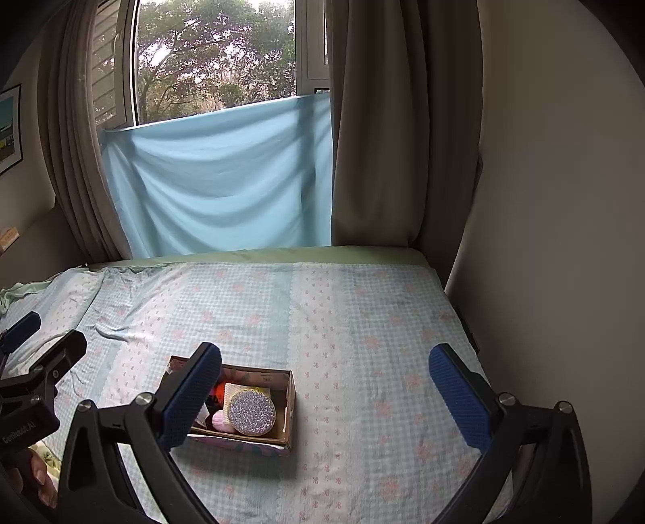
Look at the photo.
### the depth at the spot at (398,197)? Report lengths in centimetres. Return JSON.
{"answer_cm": 87.3}

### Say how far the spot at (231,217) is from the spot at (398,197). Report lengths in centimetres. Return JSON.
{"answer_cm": 80.0}

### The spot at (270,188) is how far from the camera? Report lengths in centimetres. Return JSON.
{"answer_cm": 108.9}

